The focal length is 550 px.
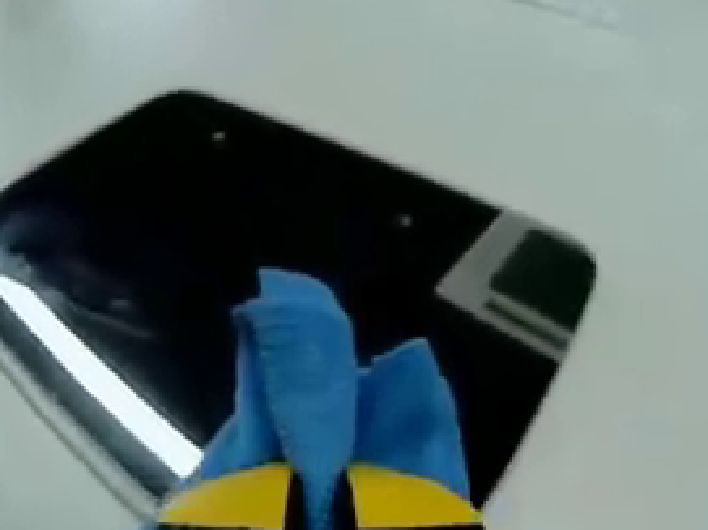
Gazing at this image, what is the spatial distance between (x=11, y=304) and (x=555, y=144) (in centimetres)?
25.1

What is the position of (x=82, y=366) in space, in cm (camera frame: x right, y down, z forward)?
(-8.0, 3.2, 15.0)

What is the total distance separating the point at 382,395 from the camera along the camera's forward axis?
0.12 meters

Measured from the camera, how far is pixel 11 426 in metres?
0.14

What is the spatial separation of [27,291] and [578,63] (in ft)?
1.16

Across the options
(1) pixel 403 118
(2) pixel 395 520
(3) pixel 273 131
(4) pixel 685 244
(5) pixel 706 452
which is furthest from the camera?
(1) pixel 403 118

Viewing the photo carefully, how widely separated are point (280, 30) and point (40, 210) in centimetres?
22.6

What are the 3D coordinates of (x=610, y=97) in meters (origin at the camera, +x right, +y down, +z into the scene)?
(0.162, -0.100, 0.307)

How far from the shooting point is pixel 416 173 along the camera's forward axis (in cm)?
22.6

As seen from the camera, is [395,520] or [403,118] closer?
[395,520]

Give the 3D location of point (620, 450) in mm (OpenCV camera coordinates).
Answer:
(79, 55, 143)

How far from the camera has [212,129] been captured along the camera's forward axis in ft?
0.81

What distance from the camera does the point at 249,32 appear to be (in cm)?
35.3

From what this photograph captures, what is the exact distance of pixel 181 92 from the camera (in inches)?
10.81

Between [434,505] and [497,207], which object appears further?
[497,207]

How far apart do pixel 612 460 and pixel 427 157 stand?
15.4 cm

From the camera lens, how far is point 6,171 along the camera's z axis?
0.23 meters

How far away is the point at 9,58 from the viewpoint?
33.2 centimetres

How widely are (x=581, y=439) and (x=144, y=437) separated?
12.2 cm

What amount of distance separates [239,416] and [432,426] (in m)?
0.04

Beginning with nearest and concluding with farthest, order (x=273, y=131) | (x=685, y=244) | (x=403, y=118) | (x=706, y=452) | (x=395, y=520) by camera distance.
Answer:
(x=395, y=520) → (x=706, y=452) → (x=685, y=244) → (x=273, y=131) → (x=403, y=118)

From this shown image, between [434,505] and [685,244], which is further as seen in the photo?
[685,244]

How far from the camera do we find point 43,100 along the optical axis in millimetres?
282
